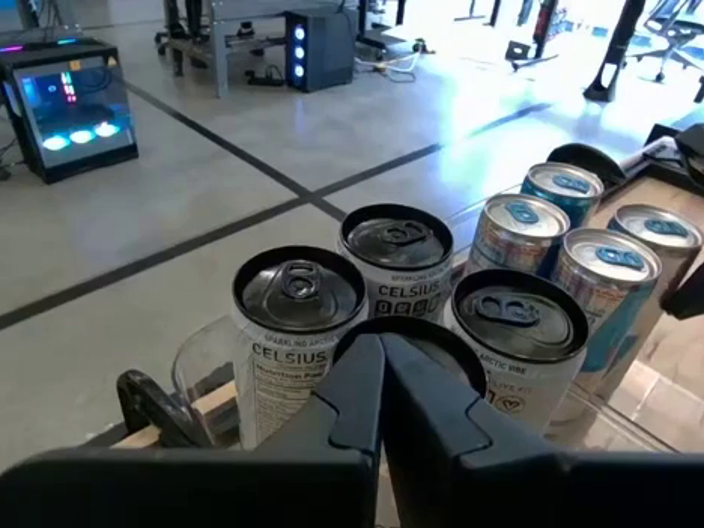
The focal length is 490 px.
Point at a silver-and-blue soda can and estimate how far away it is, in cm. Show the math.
Location: (560, 182)
Opposite edges: (534, 166), (595, 210)
Apparent span = sqrt((595 - 534)^2 + (210 - 166)^2) = 75 px
Physical span ≈ 5.3 cm
Distance = focal length * physical span / apparent span = 490 * 5.3 / 75 = 34.6 cm
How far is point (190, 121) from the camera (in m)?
2.826
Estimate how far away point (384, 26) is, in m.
4.397
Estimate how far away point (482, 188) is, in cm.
238.3
